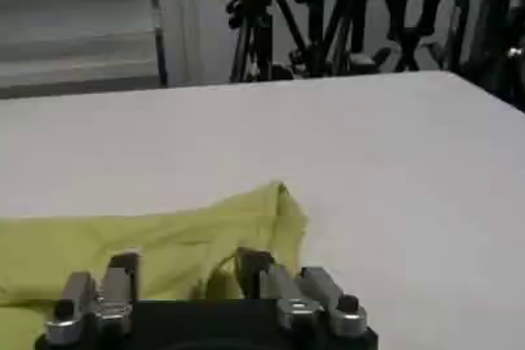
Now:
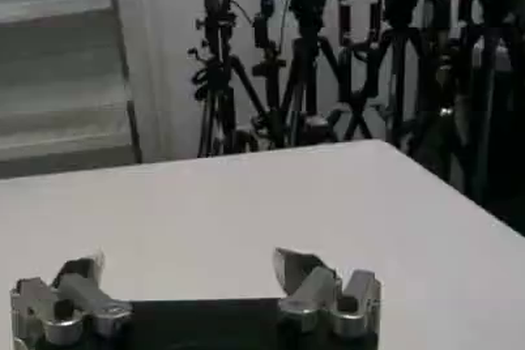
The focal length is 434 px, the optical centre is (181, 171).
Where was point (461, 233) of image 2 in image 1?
out of view
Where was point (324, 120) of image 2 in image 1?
[370, 59]
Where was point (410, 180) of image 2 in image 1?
[485, 118]
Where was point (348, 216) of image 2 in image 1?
[410, 154]
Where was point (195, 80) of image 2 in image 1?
[229, 8]
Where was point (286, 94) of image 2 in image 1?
[330, 27]
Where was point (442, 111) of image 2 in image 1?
[510, 51]
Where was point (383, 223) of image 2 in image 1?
[454, 164]
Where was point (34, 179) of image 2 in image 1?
[52, 102]
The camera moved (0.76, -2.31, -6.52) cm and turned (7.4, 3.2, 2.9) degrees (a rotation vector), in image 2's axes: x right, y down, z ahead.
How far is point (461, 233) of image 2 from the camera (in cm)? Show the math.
In image 1: out of view, so can't triangulate
Estimated depth ~ 42.5 cm
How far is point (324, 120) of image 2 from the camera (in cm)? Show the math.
In image 1: (370, 59)
Lens distortion: small
Without the rotation = (370, 59) rotated by (-7.4, -3.2, -2.9) degrees = (333, 111)
Parallax in x = 333 - 324 = 9 px, too small to triangulate
Estimated depth ~ 135.9 cm
